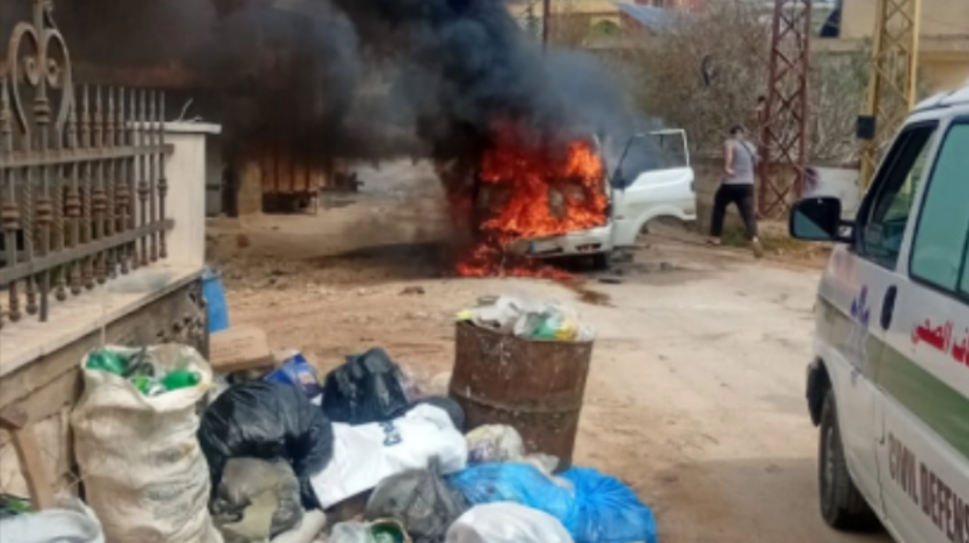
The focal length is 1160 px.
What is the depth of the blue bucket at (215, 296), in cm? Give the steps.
Endpoints: (210, 267), (219, 330)
Actual size ≈ 36.5 cm
Apparent size = √((219 − 210)² + (330 − 267)²) = 64 px
Distance from the camera = focal length × actual size ÷ apparent size = 1160 × 36.5 ÷ 64 = 661.6 cm
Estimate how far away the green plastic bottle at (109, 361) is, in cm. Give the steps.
Endpoints: (88, 356), (127, 365)
Actual size ≈ 14.0 cm
Apparent size = √((127 − 88)² + (365 − 356)²) = 40 px
Distance from the camera = focal length × actual size ÷ apparent size = 1160 × 14.0 ÷ 40 = 406.0 cm
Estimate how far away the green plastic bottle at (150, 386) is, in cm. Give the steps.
Endpoints: (129, 378), (166, 390)
Actual size ≈ 13.3 cm
Apparent size = √((166 − 129)² + (390 − 378)²) = 39 px
Distance from the camera = focal length × actual size ÷ apparent size = 1160 × 13.3 ÷ 39 = 395.6 cm
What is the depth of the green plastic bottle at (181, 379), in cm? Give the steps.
Endpoints: (162, 382), (200, 374)
Actual size ≈ 13.7 cm
Apparent size = √((200 − 162)² + (382 − 374)²) = 39 px
Distance from the camera = focal length × actual size ÷ apparent size = 1160 × 13.7 ÷ 39 = 407.5 cm
